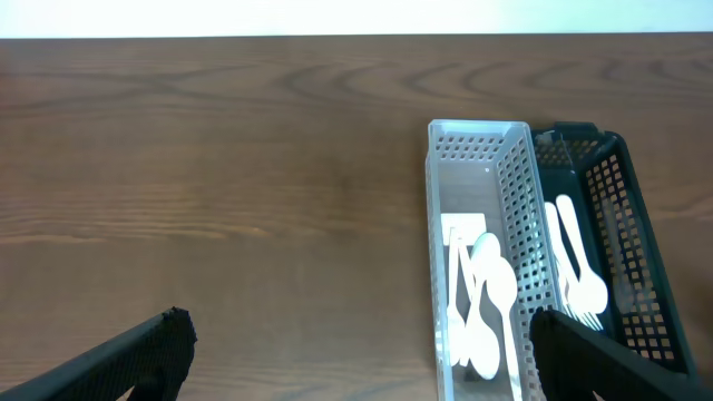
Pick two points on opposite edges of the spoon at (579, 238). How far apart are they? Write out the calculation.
True size ≈ 15.4 cm
Edge pixels: (568, 196), (599, 312)
Apparent size = √((599 - 568)² + (312 - 196)²) = 120 px
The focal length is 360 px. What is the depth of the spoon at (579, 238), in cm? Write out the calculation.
Distance from the camera = focal length · true size / apparent size = 360 · 15.4 / 120 = 46.2 cm
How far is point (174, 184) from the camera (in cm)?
50.4
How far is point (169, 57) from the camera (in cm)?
58.6
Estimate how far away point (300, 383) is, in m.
0.42
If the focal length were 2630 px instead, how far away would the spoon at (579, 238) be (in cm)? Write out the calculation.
Distance from the camera = focal length · true size / apparent size = 2630 · 15.4 / 120 = 337.5 cm
